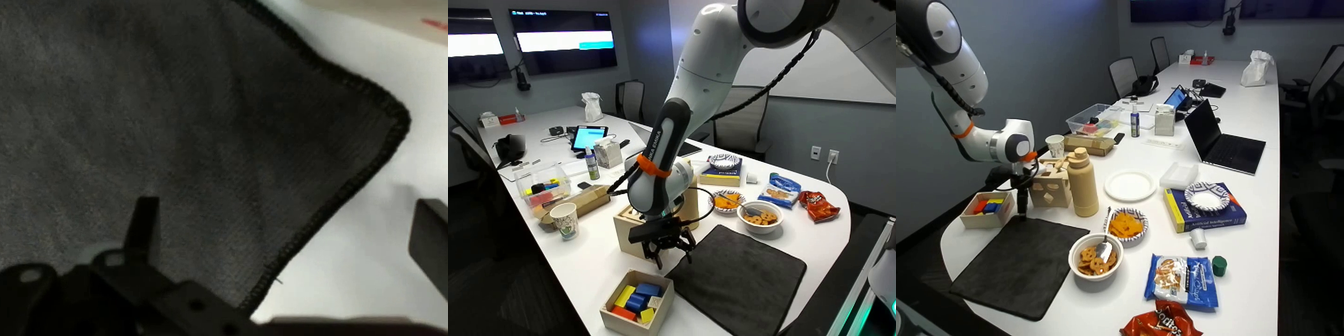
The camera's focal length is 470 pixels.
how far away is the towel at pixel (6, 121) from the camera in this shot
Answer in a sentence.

I'd estimate 20.8 cm.

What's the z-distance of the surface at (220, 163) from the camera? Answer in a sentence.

The camera is 19.4 cm from the surface at (220, 163).

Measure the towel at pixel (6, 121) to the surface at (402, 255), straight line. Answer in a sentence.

It's about 17.9 cm.

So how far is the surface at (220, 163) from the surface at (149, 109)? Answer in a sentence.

They're about 3.8 cm apart.

